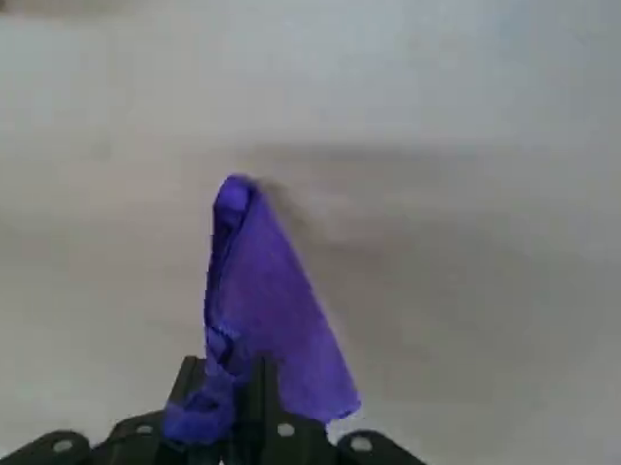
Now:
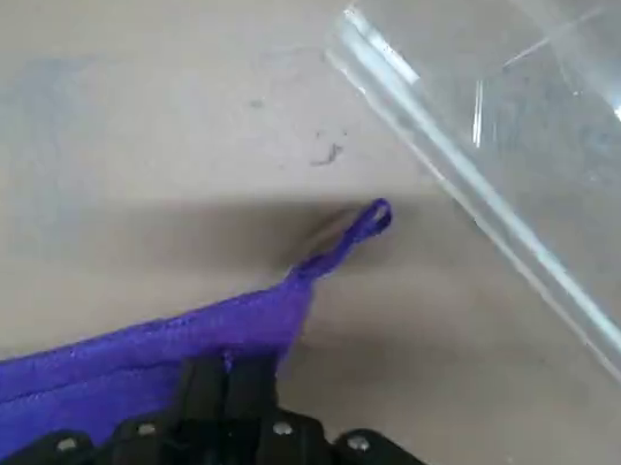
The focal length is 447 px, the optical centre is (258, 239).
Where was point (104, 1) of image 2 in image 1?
out of view
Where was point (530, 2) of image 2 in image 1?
out of view
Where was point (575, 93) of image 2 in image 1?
out of view
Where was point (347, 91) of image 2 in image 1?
out of view
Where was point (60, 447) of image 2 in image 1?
on the gripper
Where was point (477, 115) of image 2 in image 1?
out of view
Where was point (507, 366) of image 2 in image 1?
out of view
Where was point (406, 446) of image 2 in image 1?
out of view
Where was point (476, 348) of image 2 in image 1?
out of view
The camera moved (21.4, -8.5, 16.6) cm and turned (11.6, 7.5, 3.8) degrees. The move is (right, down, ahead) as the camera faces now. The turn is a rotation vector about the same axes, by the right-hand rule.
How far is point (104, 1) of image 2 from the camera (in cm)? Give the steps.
Same point in image 1: out of view, so can't triangulate
Estimated depth ≈ 17.8 cm
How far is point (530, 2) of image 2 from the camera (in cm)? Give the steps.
Same point in image 1: out of view, so can't triangulate
Estimated depth ≈ 16.6 cm
